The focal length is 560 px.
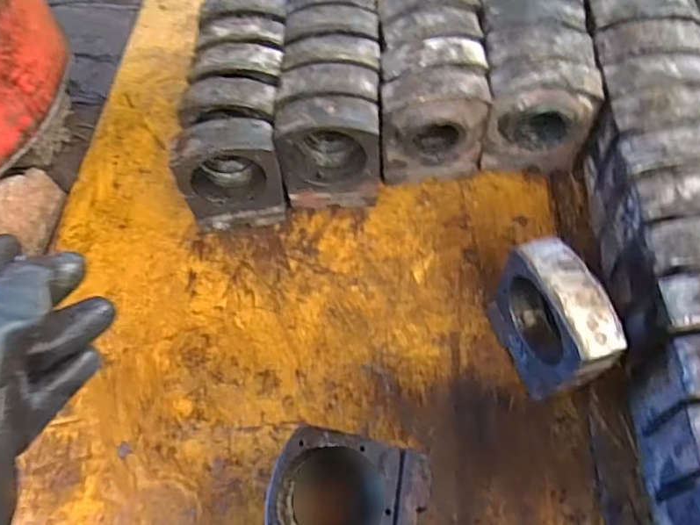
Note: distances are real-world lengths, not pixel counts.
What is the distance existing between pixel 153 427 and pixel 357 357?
314 mm

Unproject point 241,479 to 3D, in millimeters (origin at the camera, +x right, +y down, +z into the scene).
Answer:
(-149, 296, 759)

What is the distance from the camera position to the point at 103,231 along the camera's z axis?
0.98 metres

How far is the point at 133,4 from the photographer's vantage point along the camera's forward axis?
132.2 centimetres

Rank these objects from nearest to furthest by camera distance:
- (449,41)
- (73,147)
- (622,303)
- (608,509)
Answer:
(608,509) → (622,303) → (449,41) → (73,147)

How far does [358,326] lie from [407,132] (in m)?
0.32

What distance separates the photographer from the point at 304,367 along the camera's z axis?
0.83 meters

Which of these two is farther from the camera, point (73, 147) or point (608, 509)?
point (73, 147)

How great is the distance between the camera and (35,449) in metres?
0.77

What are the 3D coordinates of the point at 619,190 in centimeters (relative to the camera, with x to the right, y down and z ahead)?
(37.5, -10.0, 82.0)

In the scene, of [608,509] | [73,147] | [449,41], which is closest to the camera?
[608,509]

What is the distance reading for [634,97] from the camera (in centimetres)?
84.3

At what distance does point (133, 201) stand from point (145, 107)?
24.9cm

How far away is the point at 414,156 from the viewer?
0.94m

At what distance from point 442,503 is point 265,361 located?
0.31m

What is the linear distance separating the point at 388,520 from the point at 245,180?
1.891 ft

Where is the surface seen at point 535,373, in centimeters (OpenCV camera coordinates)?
(25.0, 15.1, 78.7)

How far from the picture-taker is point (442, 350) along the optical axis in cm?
84.3

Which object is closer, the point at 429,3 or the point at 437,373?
the point at 437,373

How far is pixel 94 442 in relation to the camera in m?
0.79

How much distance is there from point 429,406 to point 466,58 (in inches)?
21.31

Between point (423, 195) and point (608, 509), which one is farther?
point (423, 195)

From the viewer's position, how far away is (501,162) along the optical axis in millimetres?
1014
